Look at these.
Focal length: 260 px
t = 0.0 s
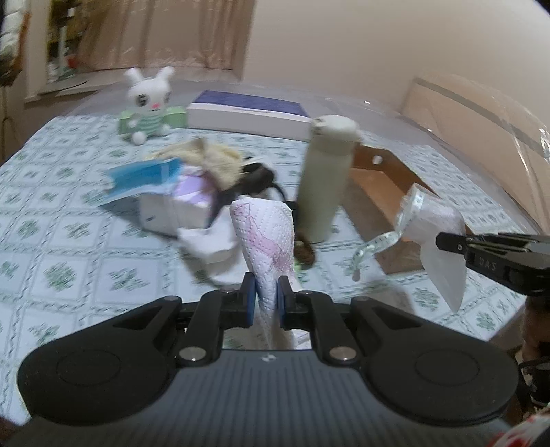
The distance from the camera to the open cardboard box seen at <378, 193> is 54.3 centimetres.
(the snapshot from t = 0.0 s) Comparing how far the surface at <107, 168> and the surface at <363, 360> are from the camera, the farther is the surface at <107, 168>.
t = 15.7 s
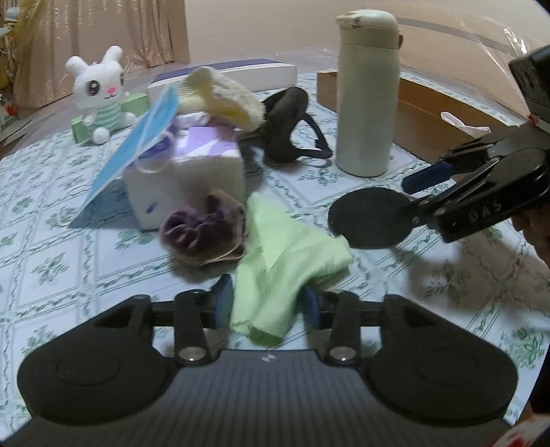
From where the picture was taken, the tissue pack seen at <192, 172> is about 18.5 centimetres away.
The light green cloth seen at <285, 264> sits 14.5 centimetres from the camera.
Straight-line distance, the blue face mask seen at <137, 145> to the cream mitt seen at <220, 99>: 7.3 centimetres.
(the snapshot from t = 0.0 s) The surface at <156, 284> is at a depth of 27.3 centimetres.
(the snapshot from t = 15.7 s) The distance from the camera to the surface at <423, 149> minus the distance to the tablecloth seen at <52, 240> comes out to 8.8 centimetres.
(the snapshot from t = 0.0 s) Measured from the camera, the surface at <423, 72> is 142.3 centimetres away.
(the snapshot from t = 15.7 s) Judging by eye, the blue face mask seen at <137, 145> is 17.5 centimetres from the camera.
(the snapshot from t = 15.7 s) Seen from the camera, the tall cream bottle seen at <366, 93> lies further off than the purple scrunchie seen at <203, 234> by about 5.7 centimetres.
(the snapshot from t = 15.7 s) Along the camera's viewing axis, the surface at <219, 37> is 111.4 centimetres out.
